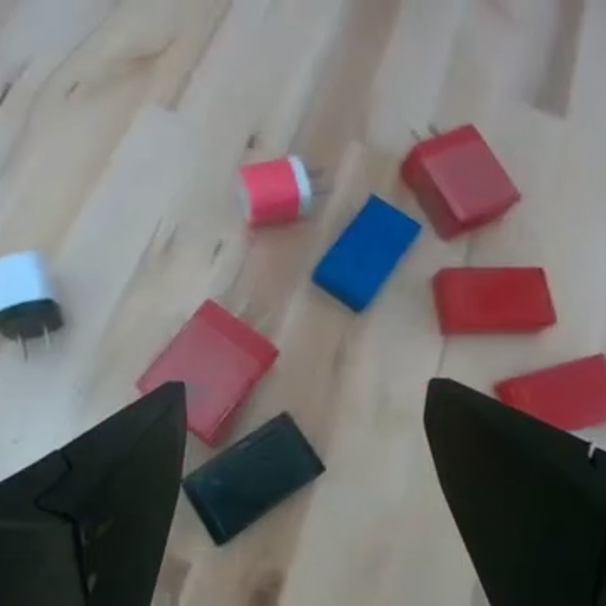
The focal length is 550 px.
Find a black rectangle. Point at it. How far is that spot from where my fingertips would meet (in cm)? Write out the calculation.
Where the fingertips would meet: pixel (315, 404), depth ≈ 11.0 cm
Black rectangle: pixel (253, 477), depth ≈ 25.3 cm
Ahead = object depth - fingertip depth = 25.3 - 11.0 = 14.3 cm
Right of the fingertips ≈ -1.5 cm
Down from the fingertips ≈ 5.9 cm
Straight-line distance = √(ahead² + right² + down²) = √(14.3² + (-1.5)² + 5.9²) = 15.5 cm
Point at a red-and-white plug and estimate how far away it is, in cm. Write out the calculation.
Location: (275, 191)
Edges: (247, 196), (310, 185)
Size in the image = √((310 - 247)² + (196 - 185)²) = 64 px
Physical size ≈ 3.5 cm
Distance = focal length × physical size / size in the image = 550 × 3.5 / 64 = 30.1 cm
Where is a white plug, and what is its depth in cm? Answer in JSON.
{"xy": [26, 295], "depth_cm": 25.9}
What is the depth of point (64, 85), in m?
0.34
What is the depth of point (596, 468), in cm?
6.8
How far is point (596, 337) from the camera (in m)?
0.32
